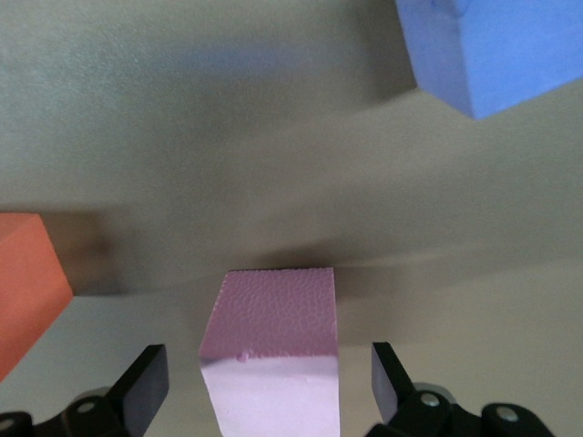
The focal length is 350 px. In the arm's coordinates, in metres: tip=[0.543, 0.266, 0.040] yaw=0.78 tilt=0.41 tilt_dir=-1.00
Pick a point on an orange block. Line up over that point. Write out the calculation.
Orange block: at (35, 290)
Where the gripper would land: (270, 348)
Error right in the picture ≈ -0.128 m
Error up in the picture ≈ 0.010 m
Picture right, in the arm's axes = (cos(yaw), sin(yaw)) = (cos(0.78), sin(0.78)) = (0.711, 0.703)
Picture up, in the arm's axes = (-sin(yaw), cos(yaw)) = (-0.703, 0.711)
Move = error right · picture right + error up · picture up = -0.128 · (0.711, 0.703) + 0.010 · (-0.703, 0.711) = (-0.098, -0.083) m
Target = tip + move = (0.543, 0.266) + (-0.098, -0.083) = (0.445, 0.183) m
Length of the move = √((-0.098)² + (-0.083)²) = 0.128 m
Lined up to begin with (within 0.02 m)? 0.128 ≥ 0.02, so no
